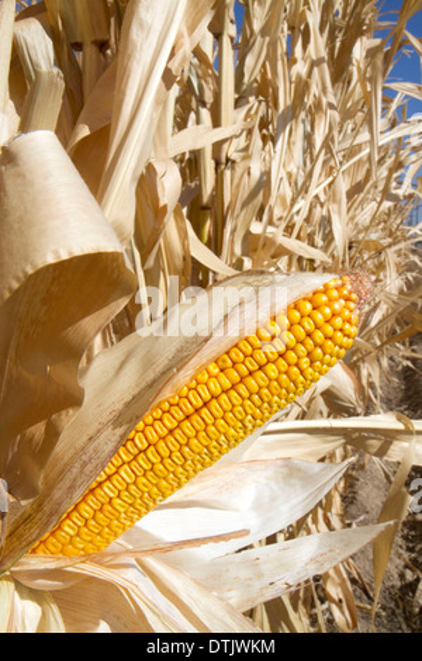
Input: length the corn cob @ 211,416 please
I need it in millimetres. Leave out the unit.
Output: 168
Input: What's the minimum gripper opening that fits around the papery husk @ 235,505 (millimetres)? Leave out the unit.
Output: 42
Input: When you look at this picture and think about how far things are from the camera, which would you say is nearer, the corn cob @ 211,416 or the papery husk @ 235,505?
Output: corn cob
